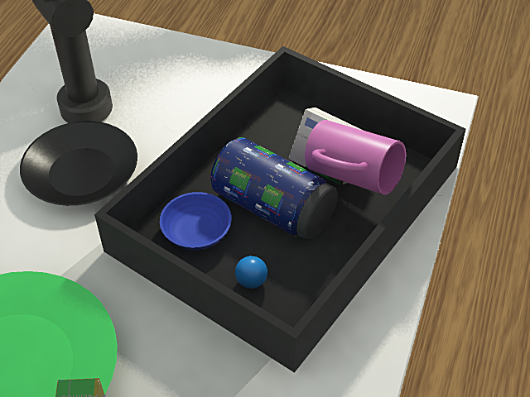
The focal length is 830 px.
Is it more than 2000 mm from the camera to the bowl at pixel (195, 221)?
No.
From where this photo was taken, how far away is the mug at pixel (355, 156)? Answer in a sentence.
Seen from the camera, the mug at pixel (355, 156) lies at a depth of 1023 mm.
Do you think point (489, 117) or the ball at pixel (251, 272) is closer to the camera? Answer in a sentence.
Between point (489, 117) and the ball at pixel (251, 272), the one closer to the camera is the ball at pixel (251, 272).
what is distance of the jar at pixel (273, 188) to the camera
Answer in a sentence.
The jar at pixel (273, 188) lies at roughly 1043 mm from the camera.
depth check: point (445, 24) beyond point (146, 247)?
Yes.
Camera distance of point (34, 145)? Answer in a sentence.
By my estimate, point (34, 145) is 1173 mm from the camera.
